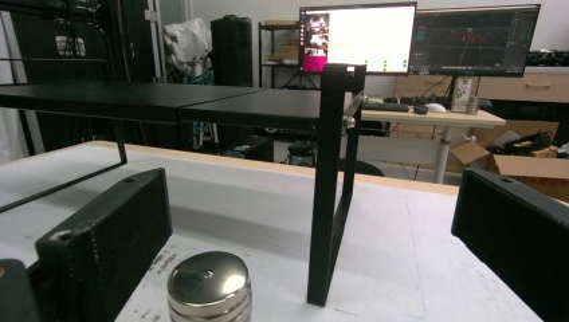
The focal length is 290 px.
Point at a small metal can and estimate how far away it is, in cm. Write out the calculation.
Position in the image: (210, 294)
Edges: (168, 287), (250, 287)
Size in pixels = 250 - 168 = 82 px
True size ≈ 3.9 cm
Depth = focal length · true size / size in pixels = 290 · 3.9 / 82 = 13.8 cm
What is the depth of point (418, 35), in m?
1.498
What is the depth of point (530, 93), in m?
2.000
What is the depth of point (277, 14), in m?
3.125
